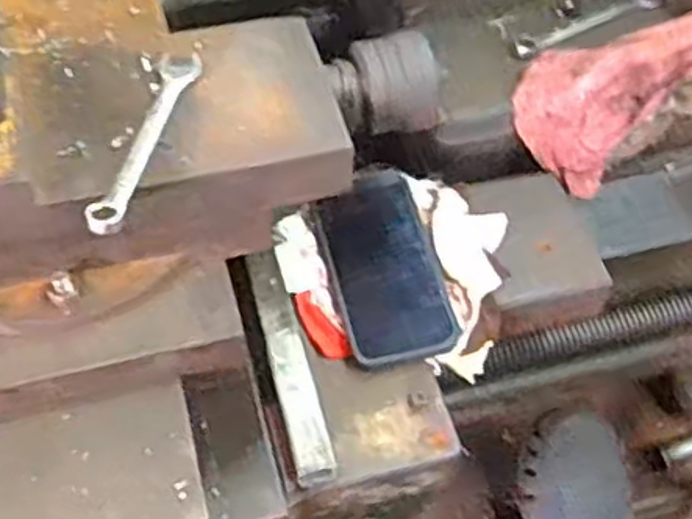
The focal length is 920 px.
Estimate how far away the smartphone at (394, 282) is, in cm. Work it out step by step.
Opposite edges: (362, 174), (419, 361)
True size parallel to the image plane ≈ 14.9 cm
Size in the image = √((419 - 362)² + (361 - 174)²) = 195 px
Depth = focal length × true size / size in the image = 920 × 14.9 / 195 = 70.3 cm
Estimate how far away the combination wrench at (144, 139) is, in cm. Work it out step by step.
Opposite edges: (189, 55), (94, 235)
True size parallel to the image plane ≈ 12.8 cm
Size in the image = √((189 - 94)² + (235 - 55)²) = 204 px
Depth = focal length × true size / size in the image = 920 × 12.8 / 204 = 57.7 cm
